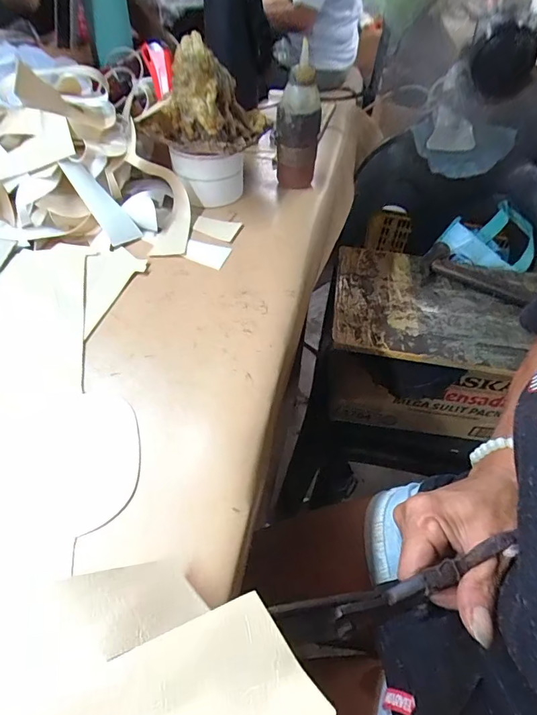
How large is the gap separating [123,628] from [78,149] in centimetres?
45.2

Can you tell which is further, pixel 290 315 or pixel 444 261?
pixel 444 261

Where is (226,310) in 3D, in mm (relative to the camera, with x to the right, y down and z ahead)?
(-38, -42, 381)

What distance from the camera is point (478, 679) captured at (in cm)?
26.0

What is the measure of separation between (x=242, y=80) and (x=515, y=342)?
0.528 meters

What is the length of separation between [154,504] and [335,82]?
193.0 cm

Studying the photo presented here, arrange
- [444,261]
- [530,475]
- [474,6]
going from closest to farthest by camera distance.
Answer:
1. [530,475]
2. [444,261]
3. [474,6]

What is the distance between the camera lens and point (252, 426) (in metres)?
0.300

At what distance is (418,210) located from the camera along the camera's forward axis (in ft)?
2.839

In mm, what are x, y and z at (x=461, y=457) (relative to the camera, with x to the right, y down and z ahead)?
(330, 171, 718)

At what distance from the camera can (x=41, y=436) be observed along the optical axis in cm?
28.9

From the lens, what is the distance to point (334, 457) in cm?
79.9

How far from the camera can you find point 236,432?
297 mm

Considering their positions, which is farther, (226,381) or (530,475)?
(226,381)

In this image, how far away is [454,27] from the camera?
78.85 inches

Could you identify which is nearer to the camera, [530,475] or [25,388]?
[530,475]

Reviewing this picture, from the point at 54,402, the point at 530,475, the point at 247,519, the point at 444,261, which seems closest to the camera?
the point at 530,475

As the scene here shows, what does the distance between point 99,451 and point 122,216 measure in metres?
0.275

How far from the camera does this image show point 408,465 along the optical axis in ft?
2.494

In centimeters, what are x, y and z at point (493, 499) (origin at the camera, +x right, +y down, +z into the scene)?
(13.6, 8.6, 25.4)

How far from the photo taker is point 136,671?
154mm

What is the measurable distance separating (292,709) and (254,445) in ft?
0.501

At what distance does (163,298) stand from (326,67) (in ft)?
5.488
